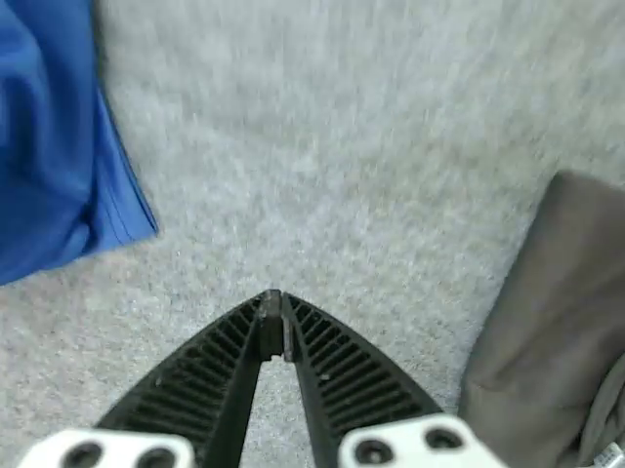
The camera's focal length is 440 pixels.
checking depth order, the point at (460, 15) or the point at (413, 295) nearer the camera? the point at (460, 15)
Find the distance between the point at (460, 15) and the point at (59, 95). 0.170m
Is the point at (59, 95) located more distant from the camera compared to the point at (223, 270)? no
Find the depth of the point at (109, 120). 0.197m
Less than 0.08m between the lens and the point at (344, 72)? no
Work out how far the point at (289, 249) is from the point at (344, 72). 0.087m
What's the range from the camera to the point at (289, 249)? 0.221m
